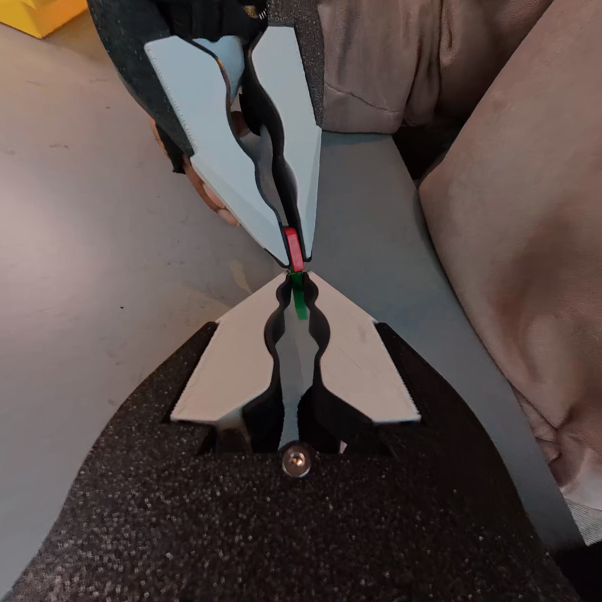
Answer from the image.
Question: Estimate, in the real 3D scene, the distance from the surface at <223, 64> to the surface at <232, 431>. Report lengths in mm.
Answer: 161 mm.

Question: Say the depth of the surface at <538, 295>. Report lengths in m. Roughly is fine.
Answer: 0.18 m.

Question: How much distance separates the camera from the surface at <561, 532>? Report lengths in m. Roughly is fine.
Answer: 0.17 m.

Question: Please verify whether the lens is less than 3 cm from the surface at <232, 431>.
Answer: Nope.

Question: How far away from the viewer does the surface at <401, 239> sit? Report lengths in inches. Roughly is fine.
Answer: 10 in.

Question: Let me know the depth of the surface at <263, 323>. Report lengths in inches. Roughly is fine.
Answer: 4 in.

